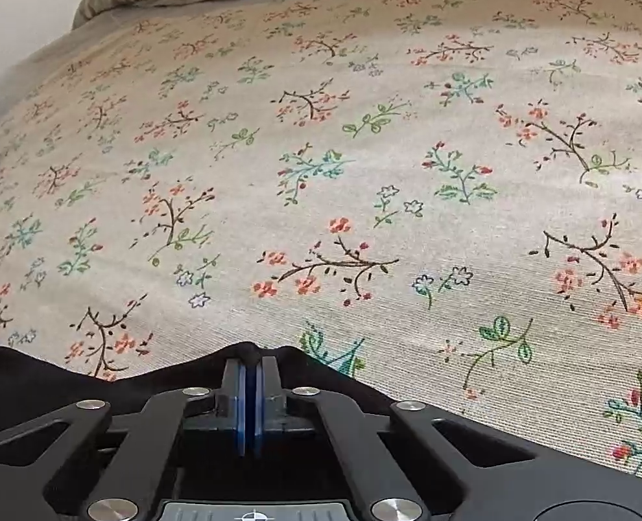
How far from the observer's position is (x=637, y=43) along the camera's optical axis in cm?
26.8

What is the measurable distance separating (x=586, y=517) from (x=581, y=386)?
0.10m

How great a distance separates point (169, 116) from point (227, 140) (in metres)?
0.08

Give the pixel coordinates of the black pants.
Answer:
(8, 389)

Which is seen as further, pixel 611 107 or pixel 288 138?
pixel 288 138

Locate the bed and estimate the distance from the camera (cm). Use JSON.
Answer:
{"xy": [384, 129], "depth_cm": 27.0}

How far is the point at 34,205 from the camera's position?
32.9cm

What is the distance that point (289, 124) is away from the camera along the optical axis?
0.987 ft

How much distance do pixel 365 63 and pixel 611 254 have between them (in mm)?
227

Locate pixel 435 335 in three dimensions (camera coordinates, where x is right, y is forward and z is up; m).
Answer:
(0.041, 0.169, -0.027)

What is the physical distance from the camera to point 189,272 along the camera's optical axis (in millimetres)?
225

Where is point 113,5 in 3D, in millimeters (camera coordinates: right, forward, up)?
(-384, 771, 493)

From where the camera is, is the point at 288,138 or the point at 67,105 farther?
the point at 67,105

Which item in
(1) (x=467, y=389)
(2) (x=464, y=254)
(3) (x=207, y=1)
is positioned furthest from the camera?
(3) (x=207, y=1)

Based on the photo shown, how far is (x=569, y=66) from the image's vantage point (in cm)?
26.3

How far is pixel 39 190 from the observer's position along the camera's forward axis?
0.35 metres

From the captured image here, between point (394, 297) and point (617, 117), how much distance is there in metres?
0.17

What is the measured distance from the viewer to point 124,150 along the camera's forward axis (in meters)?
0.35

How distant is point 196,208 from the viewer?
26.2cm
